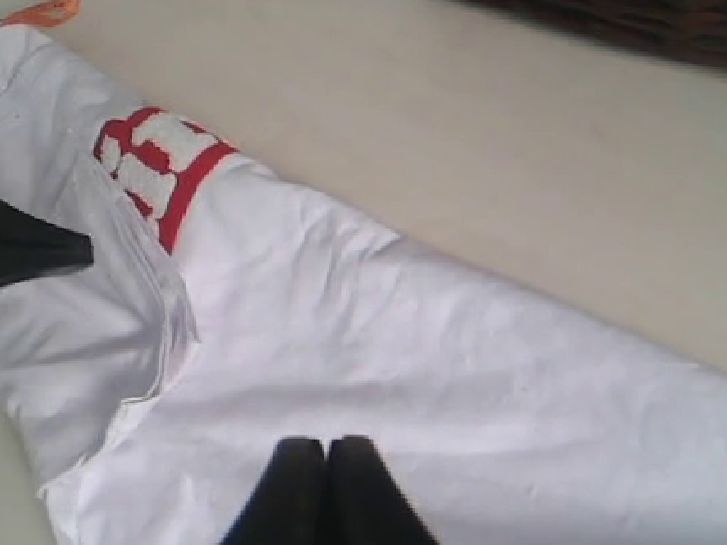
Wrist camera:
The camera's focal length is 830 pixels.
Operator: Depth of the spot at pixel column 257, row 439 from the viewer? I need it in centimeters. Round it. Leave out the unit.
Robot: 37
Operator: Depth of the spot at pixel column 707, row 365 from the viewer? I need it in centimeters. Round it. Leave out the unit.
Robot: 32
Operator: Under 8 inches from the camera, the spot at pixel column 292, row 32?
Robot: No.
